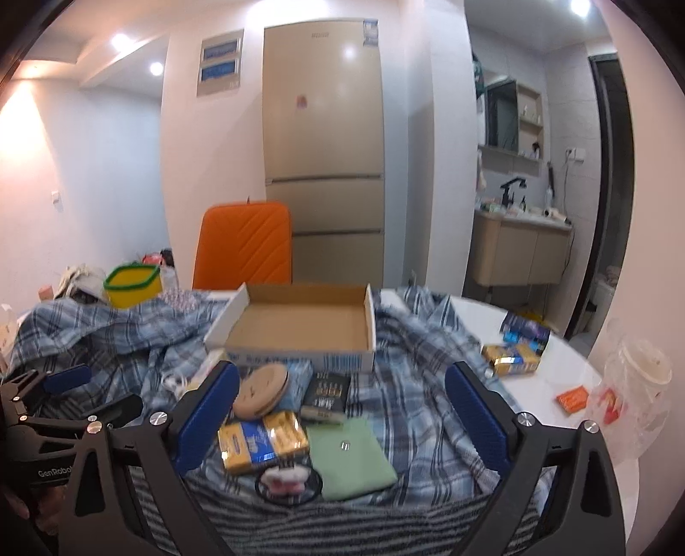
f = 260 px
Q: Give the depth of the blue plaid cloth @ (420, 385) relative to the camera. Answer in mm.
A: around 301 millimeters
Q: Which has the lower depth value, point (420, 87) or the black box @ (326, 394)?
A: the black box @ (326, 394)
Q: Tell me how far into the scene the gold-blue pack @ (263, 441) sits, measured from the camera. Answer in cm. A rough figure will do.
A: around 22 centimeters
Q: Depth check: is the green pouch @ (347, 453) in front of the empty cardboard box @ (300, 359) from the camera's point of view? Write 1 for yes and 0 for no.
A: 1
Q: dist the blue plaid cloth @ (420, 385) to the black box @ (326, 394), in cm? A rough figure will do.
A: around 12 centimeters
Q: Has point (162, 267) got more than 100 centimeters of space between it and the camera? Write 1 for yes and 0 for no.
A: 1
